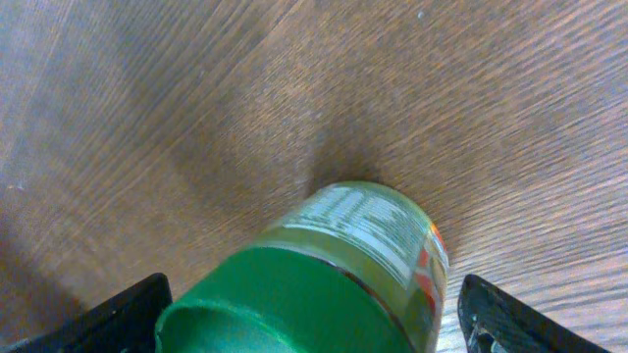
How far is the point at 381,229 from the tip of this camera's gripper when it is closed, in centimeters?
2.8

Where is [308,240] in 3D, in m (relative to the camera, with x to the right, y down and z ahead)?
(-0.001, 0.017, 0.083)

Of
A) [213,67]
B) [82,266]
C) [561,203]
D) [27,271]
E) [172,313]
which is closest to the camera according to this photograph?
[172,313]

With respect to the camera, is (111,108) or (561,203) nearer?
(561,203)

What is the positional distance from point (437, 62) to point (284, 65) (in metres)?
0.063

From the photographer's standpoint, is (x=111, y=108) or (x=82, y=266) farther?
(x=82, y=266)

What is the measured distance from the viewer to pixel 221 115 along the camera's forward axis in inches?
6.44

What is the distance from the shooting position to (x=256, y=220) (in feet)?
0.569

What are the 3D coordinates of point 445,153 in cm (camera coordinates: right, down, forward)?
(5.0, -0.8, 11.7)

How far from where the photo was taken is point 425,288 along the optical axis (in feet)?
0.295

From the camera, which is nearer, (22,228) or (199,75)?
(199,75)

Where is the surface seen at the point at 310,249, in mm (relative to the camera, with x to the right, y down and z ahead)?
(0, 19, 80)

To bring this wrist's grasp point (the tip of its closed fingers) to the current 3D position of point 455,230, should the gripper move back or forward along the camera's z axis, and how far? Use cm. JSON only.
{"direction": "forward", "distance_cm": 2.9}

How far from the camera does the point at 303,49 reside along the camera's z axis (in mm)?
133

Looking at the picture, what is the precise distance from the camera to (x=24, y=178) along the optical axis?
297mm

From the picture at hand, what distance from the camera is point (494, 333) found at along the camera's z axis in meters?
0.074

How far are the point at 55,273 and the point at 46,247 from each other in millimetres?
29

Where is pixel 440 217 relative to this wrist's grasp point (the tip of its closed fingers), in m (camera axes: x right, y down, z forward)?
(0.051, -0.018, 0.030)

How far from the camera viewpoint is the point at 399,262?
0.289ft

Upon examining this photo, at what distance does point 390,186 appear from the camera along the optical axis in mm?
131

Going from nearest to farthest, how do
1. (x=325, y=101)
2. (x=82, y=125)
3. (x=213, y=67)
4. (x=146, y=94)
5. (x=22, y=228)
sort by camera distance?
(x=325, y=101) → (x=213, y=67) → (x=146, y=94) → (x=82, y=125) → (x=22, y=228)

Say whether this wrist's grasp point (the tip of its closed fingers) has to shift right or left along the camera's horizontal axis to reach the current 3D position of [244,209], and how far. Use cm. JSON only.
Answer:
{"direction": "left", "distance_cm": 3.6}

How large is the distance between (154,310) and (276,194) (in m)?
0.087

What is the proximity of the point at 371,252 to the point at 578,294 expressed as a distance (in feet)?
0.274

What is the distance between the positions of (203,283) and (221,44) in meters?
0.117

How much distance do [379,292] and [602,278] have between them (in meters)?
0.086

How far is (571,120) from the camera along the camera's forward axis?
0.318 ft
